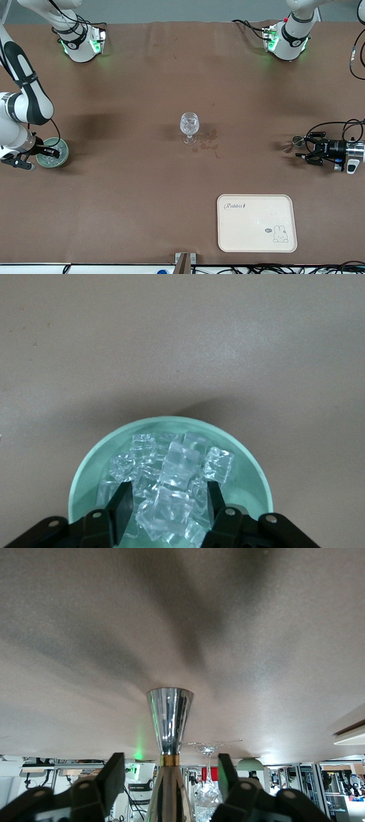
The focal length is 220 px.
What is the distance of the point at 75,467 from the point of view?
0.200 m

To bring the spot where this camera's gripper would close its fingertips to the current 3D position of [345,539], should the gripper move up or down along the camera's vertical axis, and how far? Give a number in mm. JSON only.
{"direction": "down", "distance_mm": 58}

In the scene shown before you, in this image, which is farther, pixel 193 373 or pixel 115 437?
pixel 193 373

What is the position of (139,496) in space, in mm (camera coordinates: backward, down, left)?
(-174, 66, 35)

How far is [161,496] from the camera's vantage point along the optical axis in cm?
17.2

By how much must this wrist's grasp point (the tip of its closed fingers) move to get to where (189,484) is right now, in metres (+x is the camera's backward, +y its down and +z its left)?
(-0.008, -0.003, -0.015)

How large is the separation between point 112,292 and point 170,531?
197 mm

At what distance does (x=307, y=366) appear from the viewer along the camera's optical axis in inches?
7.15

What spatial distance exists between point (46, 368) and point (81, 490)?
4.30 inches

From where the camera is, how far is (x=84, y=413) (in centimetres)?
19.2

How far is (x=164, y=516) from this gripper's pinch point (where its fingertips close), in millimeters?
25

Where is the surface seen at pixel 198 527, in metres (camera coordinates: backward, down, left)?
(-0.174, 0.092, -0.011)

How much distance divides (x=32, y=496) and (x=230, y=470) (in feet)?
0.601

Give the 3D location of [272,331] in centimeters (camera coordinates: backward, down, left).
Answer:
(-17.9, -6.5, -7.3)

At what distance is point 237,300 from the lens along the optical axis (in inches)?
6.94

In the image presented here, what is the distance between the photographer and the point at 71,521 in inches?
5.80

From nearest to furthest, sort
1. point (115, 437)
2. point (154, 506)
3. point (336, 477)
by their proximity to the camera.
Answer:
point (115, 437) → point (154, 506) → point (336, 477)

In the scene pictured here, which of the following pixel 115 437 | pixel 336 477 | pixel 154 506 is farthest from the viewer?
pixel 336 477

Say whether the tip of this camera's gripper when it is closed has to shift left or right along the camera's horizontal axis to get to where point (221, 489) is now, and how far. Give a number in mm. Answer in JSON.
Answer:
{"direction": "right", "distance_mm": 40}

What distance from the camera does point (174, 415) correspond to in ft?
0.623

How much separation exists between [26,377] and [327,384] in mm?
257

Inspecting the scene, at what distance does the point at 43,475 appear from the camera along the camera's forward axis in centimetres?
20.1

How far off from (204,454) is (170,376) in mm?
70

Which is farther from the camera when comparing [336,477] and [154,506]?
[336,477]

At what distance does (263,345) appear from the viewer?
18.0 centimetres

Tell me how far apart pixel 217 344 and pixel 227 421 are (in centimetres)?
6.5

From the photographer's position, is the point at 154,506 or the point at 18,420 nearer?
the point at 154,506
